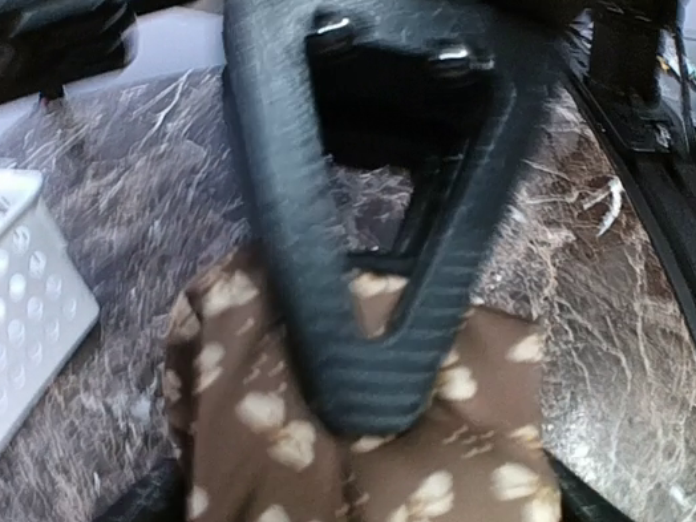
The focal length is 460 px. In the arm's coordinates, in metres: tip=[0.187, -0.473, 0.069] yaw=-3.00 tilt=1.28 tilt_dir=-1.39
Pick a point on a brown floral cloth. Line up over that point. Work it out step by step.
Brown floral cloth: pixel (461, 485)
Going straight down, the gripper lands at: (356, 482)
Error right in the picture ~ 0.019 m
Error up in the picture ~ -0.015 m
Picture right, in the arm's axes = (cos(yaw), sin(yaw)) = (cos(-3.00), sin(-3.00)) = (-0.990, -0.141)
Picture up, in the arm's axes = (-sin(yaw), cos(yaw)) = (0.141, -0.990)
Move = error right * picture right + error up * picture up = 0.019 * (-0.990, -0.141) + (-0.015) * (0.141, -0.990) = (-0.021, 0.012) m
Target = tip + move = (0.187, -0.473) + (-0.021, 0.012) = (0.166, -0.461) m
Distance to move = sqrt((-0.021)**2 + 0.012**2) = 0.024 m
Lined up before the move (within 0.02 m)? 0.024 >= 0.02, so no
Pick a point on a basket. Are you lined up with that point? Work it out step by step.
Basket: pixel (13, 306)
Going straight down, the gripper lands at: (356, 482)
Error right in the picture ~ -0.153 m
Error up in the picture ~ 0.072 m
Picture right, in the arm's axes = (cos(yaw), sin(yaw)) = (cos(-3.00), sin(-3.00)) = (-0.990, -0.141)
Picture up, in the arm's axes = (-sin(yaw), cos(yaw)) = (0.141, -0.990)
Move = error right * picture right + error up * picture up = -0.153 * (-0.990, -0.141) + 0.072 * (0.141, -0.990) = (0.162, -0.050) m
Target = tip + move = (0.187, -0.473) + (0.162, -0.050) = (0.349, -0.523) m
Distance to move = sqrt(0.162**2 + (-0.050)**2) = 0.170 m
Lined up (within 0.02 m)? 0.170 >= 0.02, so no
